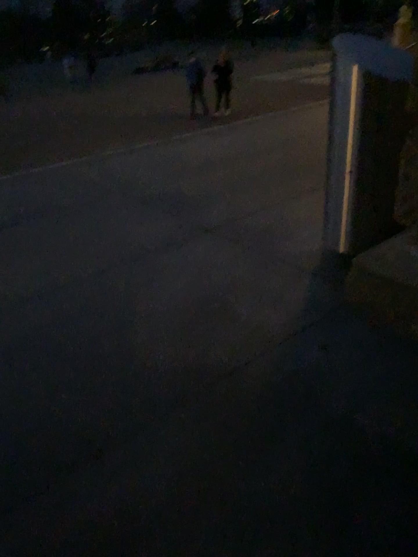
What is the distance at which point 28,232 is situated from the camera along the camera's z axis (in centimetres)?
371

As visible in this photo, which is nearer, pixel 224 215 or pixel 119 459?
pixel 119 459

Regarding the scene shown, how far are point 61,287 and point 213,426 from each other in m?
1.50

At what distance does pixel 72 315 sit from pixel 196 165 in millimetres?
2839

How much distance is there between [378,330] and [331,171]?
108 centimetres

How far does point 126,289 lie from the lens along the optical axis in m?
2.78

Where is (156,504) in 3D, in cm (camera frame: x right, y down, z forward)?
(-17, 77, 153)

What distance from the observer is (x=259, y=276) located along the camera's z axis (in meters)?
2.79

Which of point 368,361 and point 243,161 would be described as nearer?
point 368,361

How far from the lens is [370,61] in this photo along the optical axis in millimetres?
2367

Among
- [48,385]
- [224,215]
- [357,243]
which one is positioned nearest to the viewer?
[48,385]

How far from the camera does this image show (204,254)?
3096 mm

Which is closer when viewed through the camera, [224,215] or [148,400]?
[148,400]

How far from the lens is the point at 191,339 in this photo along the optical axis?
231 cm

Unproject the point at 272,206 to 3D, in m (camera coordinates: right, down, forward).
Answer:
(0.52, -0.54, 3.77)

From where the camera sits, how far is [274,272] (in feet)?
9.23

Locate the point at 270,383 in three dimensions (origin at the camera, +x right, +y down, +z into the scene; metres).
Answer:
(0.27, 0.48, 1.99)

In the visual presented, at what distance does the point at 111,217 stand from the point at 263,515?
9.31 feet

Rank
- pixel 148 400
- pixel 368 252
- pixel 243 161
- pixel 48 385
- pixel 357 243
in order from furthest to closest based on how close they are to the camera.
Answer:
1. pixel 243 161
2. pixel 357 243
3. pixel 368 252
4. pixel 48 385
5. pixel 148 400

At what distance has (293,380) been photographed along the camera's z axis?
1994 millimetres

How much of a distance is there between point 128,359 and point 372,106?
5.89 feet

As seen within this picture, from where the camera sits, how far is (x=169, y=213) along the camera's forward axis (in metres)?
3.82

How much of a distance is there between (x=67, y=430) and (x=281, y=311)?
120 cm
